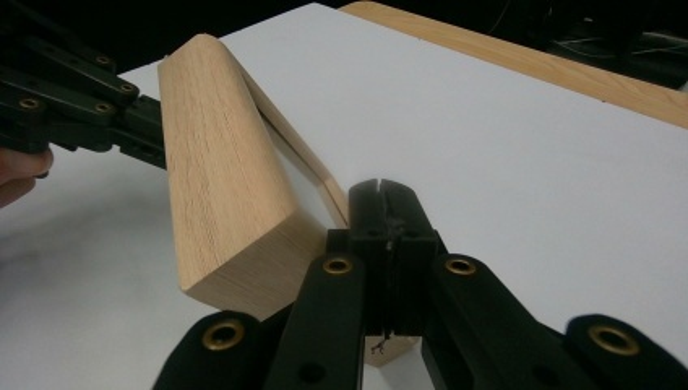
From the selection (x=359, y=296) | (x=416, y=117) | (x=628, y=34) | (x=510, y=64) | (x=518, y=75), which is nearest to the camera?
(x=359, y=296)

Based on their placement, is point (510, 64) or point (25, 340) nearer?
point (25, 340)

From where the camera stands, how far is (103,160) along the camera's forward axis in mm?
293

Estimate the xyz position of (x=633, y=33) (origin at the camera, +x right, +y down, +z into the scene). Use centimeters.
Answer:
(104.7, -58.5, 125.8)

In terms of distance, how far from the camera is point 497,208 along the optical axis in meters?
0.225

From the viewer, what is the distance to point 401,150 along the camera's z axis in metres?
0.272

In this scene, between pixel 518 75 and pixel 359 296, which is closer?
pixel 359 296

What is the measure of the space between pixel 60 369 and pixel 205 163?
17.0 centimetres

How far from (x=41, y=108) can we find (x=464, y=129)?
0.262m

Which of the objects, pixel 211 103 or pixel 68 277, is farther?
pixel 68 277

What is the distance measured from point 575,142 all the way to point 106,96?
299mm

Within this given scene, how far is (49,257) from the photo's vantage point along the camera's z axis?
22.6 cm

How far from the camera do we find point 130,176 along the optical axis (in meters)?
0.276

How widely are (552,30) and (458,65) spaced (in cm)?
158.3

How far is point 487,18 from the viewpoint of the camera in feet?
4.119

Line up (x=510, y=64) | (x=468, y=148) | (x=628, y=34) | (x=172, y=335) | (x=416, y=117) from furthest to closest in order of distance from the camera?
(x=628, y=34)
(x=510, y=64)
(x=416, y=117)
(x=468, y=148)
(x=172, y=335)

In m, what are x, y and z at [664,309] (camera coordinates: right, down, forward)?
(0.158, 0.056, 0.172)

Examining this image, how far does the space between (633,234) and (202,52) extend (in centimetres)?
24.8

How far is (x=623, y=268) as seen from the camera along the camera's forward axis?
189mm

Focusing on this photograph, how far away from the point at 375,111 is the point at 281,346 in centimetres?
28.1

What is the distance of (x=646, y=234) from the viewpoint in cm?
20.2

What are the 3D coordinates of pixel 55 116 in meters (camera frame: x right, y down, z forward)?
(-0.117, -0.032, 0.142)

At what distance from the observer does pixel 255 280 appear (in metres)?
0.073
